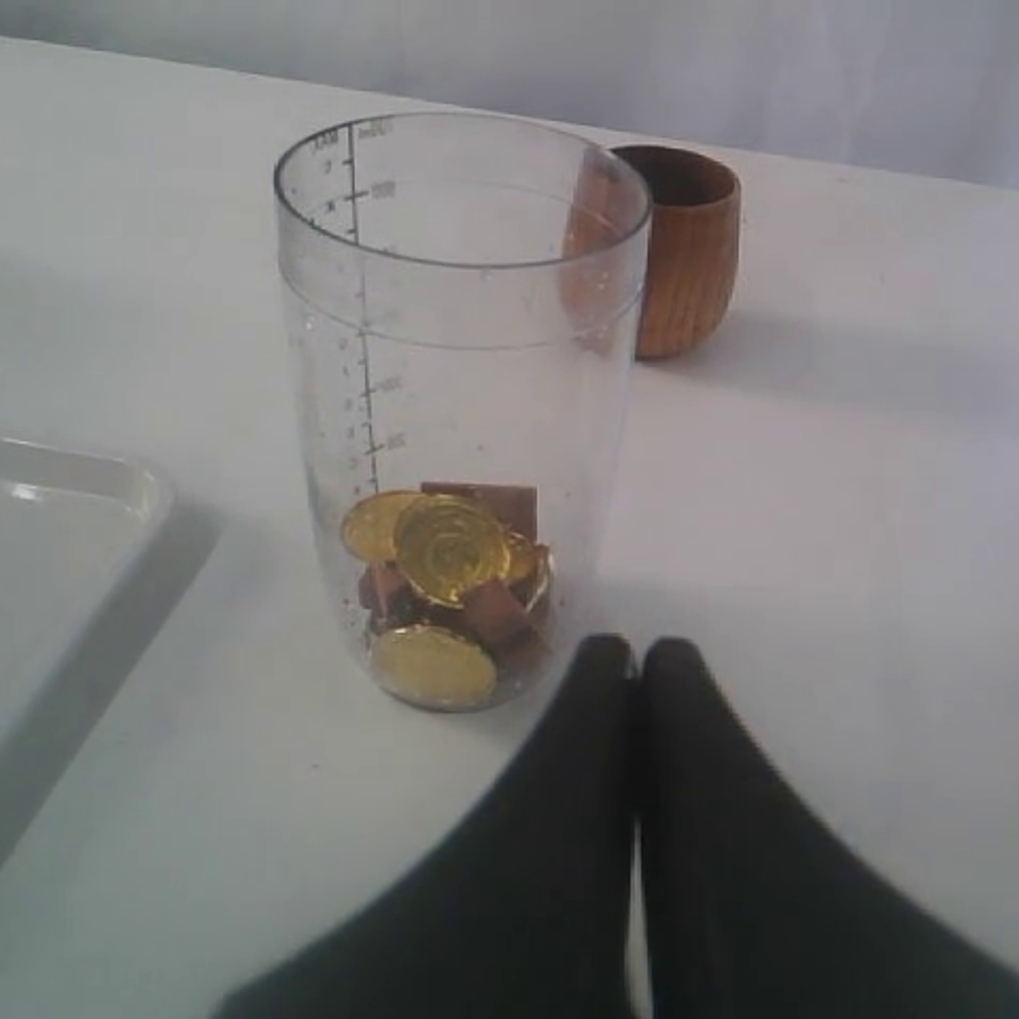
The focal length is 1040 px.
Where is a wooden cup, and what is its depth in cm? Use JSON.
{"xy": [671, 245], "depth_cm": 43.1}
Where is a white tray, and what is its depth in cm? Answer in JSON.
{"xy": [37, 572], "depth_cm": 34.2}
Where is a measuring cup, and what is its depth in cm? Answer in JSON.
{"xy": [463, 402], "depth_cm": 23.5}
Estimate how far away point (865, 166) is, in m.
0.747
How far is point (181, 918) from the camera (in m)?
0.259
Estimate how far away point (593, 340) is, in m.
0.243
